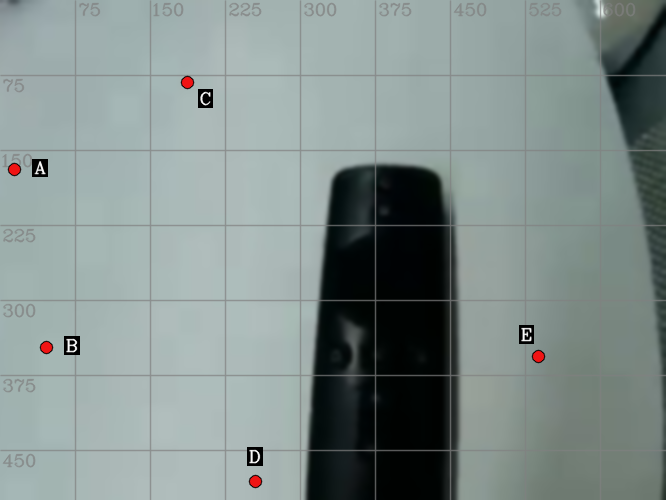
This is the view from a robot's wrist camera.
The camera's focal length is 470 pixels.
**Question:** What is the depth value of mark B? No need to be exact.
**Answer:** It's 155 millimeters away.

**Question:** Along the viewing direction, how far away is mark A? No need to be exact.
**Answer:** 209 millimeters from the camera.

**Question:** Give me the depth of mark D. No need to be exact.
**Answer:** About 125 millimeters from the camera.

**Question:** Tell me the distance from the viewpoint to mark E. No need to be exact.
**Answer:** It's about 133 millimeters away.

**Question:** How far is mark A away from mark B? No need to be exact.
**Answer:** Looks like 117 millimeters.

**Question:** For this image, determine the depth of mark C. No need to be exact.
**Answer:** Depth: 215 millimeters.

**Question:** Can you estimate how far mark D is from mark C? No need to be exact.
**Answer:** They're about 185 millimeters apart.

